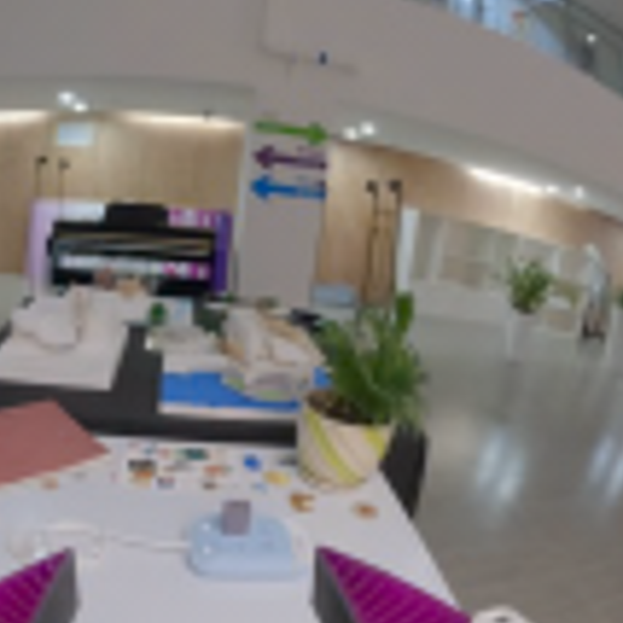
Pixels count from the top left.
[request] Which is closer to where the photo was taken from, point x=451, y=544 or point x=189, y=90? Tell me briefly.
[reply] Point x=451, y=544, by the look of it.
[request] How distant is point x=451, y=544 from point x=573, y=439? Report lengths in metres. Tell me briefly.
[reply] Around 2.0m.
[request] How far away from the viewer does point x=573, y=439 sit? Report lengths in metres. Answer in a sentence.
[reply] I'd estimate 3.4m.
